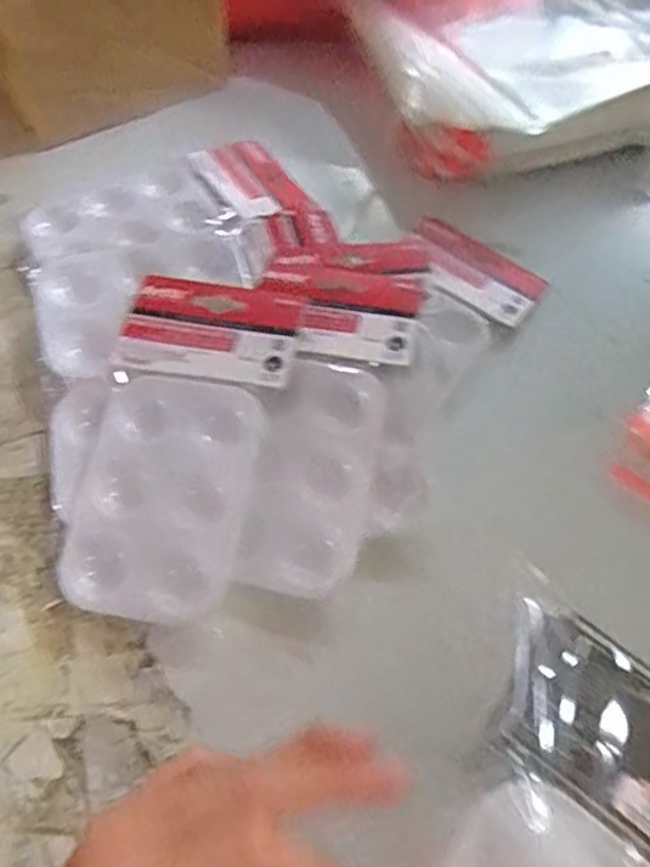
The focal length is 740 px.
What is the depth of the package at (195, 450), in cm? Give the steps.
Opposite edges: (225, 285), (127, 620)
Actual size ≈ 18.8 cm
Size in the image = √((225 - 127)² + (620 - 285)²) = 349 px
Distance = focal length × actual size / size in the image = 740 × 18.8 / 349 = 39.9 cm
